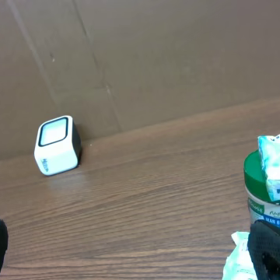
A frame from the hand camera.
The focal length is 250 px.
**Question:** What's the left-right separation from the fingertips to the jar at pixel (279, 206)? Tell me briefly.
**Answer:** 5.1 inches right, roughly.

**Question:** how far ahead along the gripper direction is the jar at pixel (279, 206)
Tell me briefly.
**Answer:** Looks like 4.0 inches.

